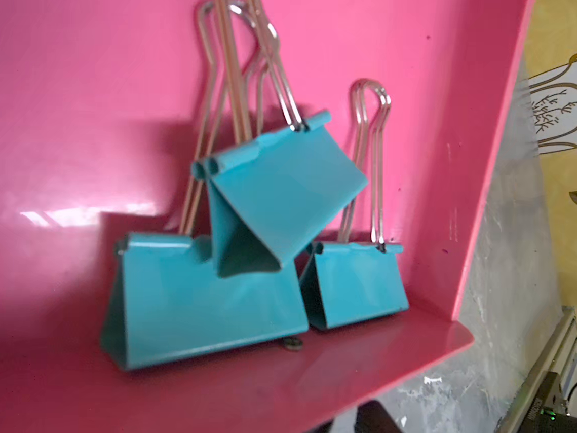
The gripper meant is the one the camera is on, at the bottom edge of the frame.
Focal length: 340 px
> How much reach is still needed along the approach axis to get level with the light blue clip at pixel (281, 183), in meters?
About 0.011 meters.
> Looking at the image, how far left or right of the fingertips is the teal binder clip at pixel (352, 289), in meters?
About 0.026 meters to the right, I think.
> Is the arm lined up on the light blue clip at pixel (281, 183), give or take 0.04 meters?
no
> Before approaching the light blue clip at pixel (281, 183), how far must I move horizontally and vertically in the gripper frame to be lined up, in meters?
Move the gripper 0.001 meters to the right and 0.061 meters up.
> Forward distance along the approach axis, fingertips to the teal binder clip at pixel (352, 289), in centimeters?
3.2 centimeters in the pointing direction.
